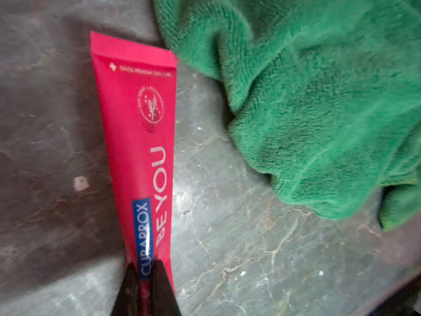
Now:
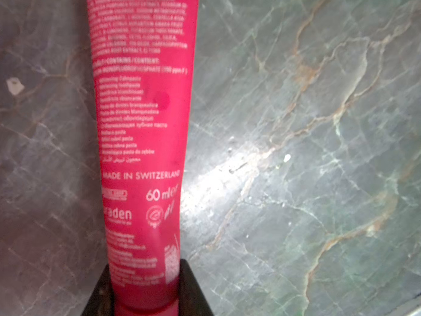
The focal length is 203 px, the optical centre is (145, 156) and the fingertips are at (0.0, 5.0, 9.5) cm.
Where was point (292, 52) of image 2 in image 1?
[265, 208]
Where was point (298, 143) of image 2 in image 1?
[251, 265]
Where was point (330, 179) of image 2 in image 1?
[260, 289]
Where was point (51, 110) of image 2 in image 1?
[104, 210]
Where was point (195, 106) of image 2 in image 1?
[204, 229]
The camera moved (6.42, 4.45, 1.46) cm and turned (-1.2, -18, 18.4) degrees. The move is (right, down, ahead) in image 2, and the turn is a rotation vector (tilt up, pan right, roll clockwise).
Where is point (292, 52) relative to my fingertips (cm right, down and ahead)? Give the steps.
Same point in image 1: (265, 208)
Lens distortion: small, but non-square pixels can throw off triangulation
Depth ≈ 9.9 cm
Right of the camera ≈ 7.2 cm
Down from the camera ≈ -4.8 cm
Offset = (right, down, depth) - fingertips = (7.2, -4.8, 9.9) - (0.0, 5.0, 9.5) = (7.2, -9.8, 0.4) cm
Would the fingertips close on that exact spot? no
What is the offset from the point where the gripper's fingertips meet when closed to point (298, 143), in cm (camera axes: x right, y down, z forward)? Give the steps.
Same point in image 1: (251, 265)
Lens distortion: small
Corrected for the turn = (251, 265) rotated by (1.2, 18, -18.4) degrees = (391, 229)
Disparity in x = 391 - 298 = 93 px
Pixels from centre = 391 - 145 = 246 px
Depth = (focal length * move right - pixels from centre * move ahead) / disparity = (203 * 6.42 - 246 * 1.46) / 93 = (1303.26 - 359.16) / 93 = 944.1 / 93 = 10.2 cm
Right of the camera = (x - centre x) * depth / focal length = (298 - 145) * 10.2 / 203 = 7.7 cm
Down from the camera = (y - centre y) * depth / focal length = (143 - 156) * 10.2 / 203 = -0.7 cm
Offset = (right, down, depth) - fingertips = (7.7, -0.7, 10.2) - (0.0, 5.0, 9.5) = (7.7, -5.7, 0.7) cm
Would the fingertips close on that exact spot? no
